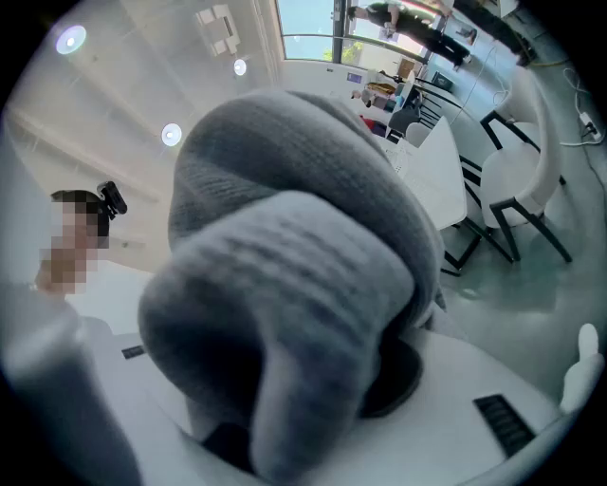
The surface at 403,142 lies at roughly 1.9 ft from the camera.
Between the surface at 383,131 and the surface at 403,142, the distance is 10.9 ft.
The surface at 383,131 sits 8.9 ft from the camera.
